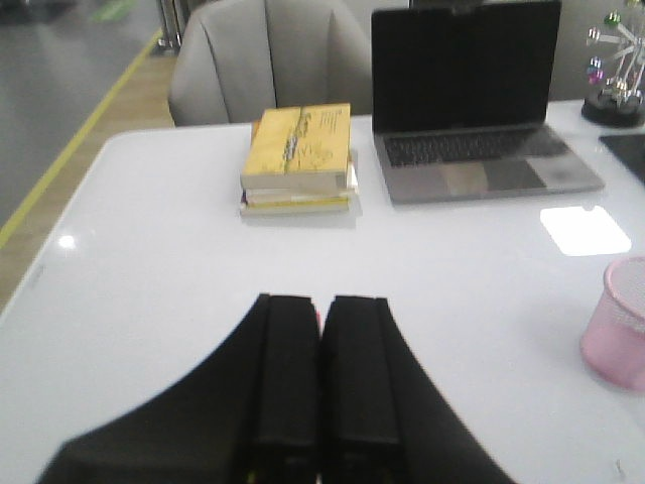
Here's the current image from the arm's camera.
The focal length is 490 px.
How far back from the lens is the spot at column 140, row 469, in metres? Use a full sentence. The spot at column 140, row 469 lies at roughly 0.057 m from the camera.
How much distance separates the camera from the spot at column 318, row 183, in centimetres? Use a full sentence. From the lens, the spot at column 318, row 183 is about 66.5 cm away.
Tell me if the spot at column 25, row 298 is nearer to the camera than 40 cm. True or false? false
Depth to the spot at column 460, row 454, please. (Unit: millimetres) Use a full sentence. In this image, the depth of the spot at column 460, row 454 is roughly 67 mm.
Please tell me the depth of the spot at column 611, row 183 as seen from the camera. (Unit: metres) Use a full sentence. Measured from the camera, the spot at column 611, row 183 is 0.716 m away.
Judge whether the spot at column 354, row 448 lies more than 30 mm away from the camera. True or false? true
